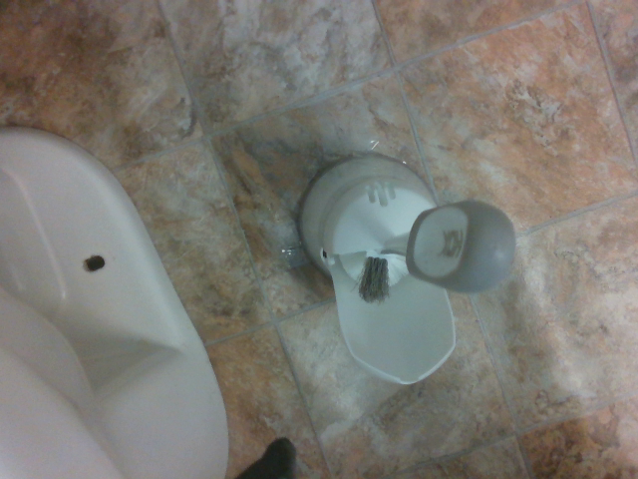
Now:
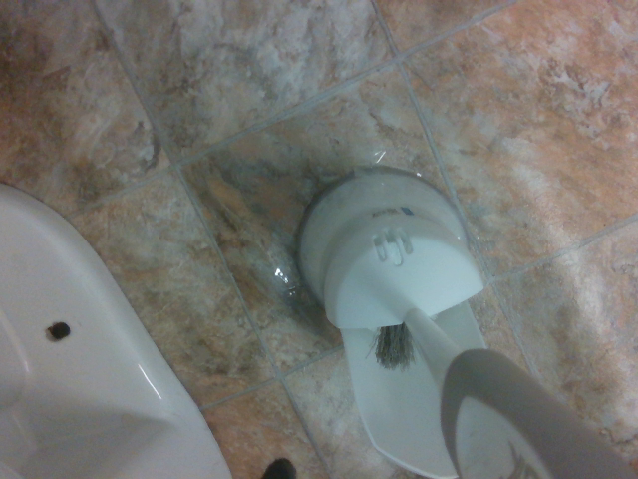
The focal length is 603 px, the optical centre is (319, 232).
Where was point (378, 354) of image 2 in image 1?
[361, 289]
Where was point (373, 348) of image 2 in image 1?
[357, 284]
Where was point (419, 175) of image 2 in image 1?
[404, 162]
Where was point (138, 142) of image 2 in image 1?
[179, 114]
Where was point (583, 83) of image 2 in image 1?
[540, 101]
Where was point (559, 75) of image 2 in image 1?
[522, 93]
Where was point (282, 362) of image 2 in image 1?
[278, 309]
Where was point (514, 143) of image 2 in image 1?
[482, 143]
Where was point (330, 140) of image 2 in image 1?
[335, 127]
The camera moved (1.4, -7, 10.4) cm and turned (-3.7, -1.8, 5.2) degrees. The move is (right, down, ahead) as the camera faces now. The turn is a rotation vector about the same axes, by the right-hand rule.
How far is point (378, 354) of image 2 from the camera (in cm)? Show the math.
Same point in image 1: (361, 289)
Lens distortion: small
With the camera's turn undone = (361, 289) rotated by (3.7, 1.8, -5.2) degrees = (383, 245)
Shift in y = 245 - 354 = -109 px
Pixels from centre = 245 - 232 = 13 px
Depth = (focal length × move down - pixels from centre × move ahead) / shift = (603 × (-7) - 13 × 10.4) / (-109) = (-4221 - 135.2) / (-109) = -4356.2 / (-109) = 40.0 cm
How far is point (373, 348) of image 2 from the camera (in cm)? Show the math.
Same point in image 1: (357, 284)
Lens distortion: small
With the camera's turn undone = (357, 284) rotated by (3.7, 1.8, -5.2) degrees = (379, 241)
Shift in y = 241 - 348 = -107 px
Pixels from centre = 241 - 232 = 9 px
Depth = (focal length × move down - pixels from centre × move ahead) / shift = (603 × (-7) - 9 × 10.4) / (-107) = (-4221 - 93.6) / (-107) = -4314.6 / (-107) = 40.3 cm
